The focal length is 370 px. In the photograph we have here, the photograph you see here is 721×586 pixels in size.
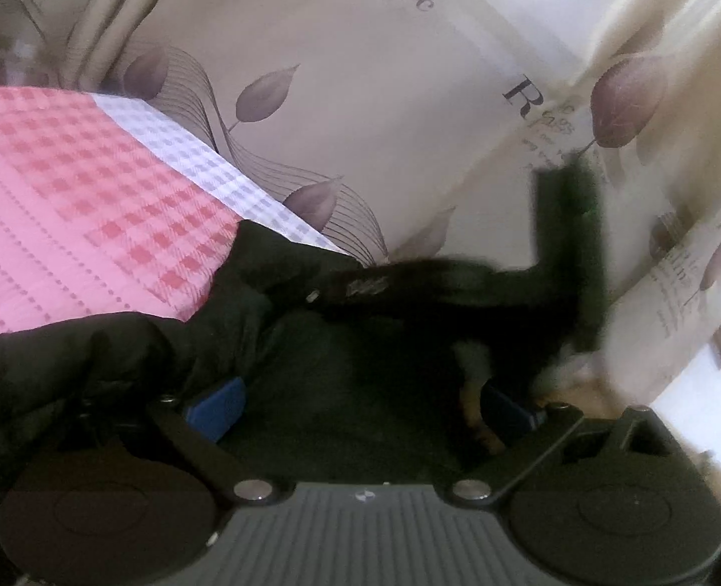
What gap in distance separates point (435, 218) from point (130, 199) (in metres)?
0.298

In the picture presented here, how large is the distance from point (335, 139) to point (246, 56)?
0.150 metres

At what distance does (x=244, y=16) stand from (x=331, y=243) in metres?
0.295

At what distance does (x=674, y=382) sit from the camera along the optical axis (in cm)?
43.8

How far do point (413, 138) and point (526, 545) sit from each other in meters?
0.403

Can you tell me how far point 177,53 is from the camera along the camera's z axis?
0.346 metres

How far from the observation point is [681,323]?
1.249 ft

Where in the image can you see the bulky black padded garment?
(134,355)

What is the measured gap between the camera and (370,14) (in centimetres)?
33.3

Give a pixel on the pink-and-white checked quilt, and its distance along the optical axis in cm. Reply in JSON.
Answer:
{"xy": [69, 184], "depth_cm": 18.1}

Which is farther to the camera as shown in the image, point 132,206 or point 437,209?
point 437,209

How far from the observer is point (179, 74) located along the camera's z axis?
0.365 meters

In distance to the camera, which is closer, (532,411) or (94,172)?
(532,411)

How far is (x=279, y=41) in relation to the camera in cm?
35.1

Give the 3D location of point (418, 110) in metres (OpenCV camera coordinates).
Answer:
(0.062, -0.198, 0.375)

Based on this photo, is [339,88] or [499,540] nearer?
[499,540]

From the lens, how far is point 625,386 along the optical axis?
0.440m

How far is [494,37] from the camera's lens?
33.1 centimetres

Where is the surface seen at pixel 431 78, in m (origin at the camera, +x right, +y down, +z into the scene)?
(0.076, -0.234, 0.359)
